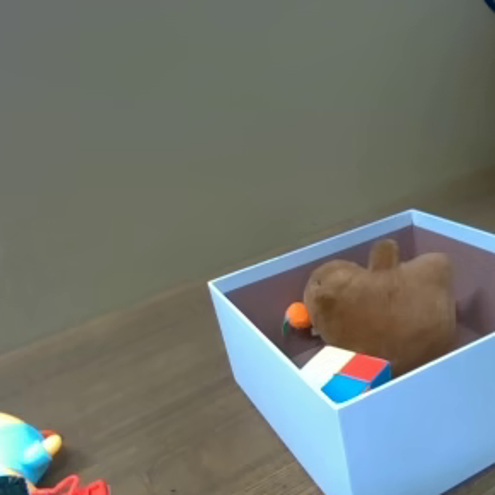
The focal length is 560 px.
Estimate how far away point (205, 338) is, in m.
0.526
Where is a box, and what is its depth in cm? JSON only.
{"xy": [390, 446], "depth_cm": 27.4}
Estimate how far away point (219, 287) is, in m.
0.408
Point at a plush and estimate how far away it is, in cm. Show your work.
Location: (383, 306)
Endpoints: (322, 335), (451, 282)
Span in pixels = √((451 - 322)² + (335 - 282)²) = 139 px
Actual span ≈ 10.1 cm
Distance = focal length · actual span / span in pixels = 560 · 10.1 / 139 = 40.7 cm
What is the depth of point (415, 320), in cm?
38.2
